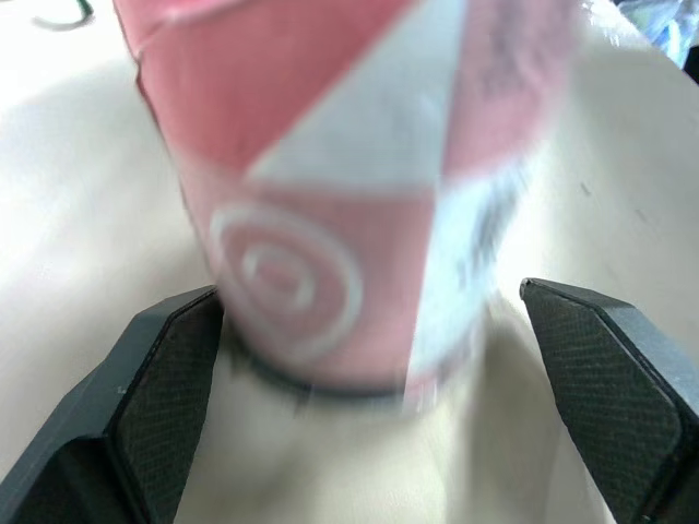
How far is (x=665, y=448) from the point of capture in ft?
0.190

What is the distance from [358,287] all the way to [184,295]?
3.5cm

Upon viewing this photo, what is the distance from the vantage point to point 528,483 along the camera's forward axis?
3.13 inches

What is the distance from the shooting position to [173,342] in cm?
7.0

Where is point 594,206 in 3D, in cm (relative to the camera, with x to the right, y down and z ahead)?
(7.0, -1.6, 12.2)

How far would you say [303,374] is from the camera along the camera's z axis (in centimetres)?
8.5

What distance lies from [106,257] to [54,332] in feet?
0.074

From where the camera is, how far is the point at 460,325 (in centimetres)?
9.1

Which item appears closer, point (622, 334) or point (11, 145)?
point (622, 334)

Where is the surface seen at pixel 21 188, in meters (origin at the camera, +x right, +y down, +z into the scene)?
(-0.096, -0.022, 0.123)

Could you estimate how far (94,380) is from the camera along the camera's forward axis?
63 millimetres

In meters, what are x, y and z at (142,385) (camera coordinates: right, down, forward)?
(-0.030, 0.018, 0.062)

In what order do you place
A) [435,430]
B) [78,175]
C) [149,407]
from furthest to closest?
[78,175] → [435,430] → [149,407]

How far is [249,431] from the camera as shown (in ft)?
0.268

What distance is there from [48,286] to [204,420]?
54 mm

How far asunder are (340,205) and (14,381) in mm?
75

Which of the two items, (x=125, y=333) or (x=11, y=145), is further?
(x=11, y=145)

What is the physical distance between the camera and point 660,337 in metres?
0.066

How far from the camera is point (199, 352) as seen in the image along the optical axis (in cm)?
7.9

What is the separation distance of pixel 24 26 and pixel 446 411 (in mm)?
252

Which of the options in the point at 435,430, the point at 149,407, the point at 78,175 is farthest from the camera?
the point at 78,175
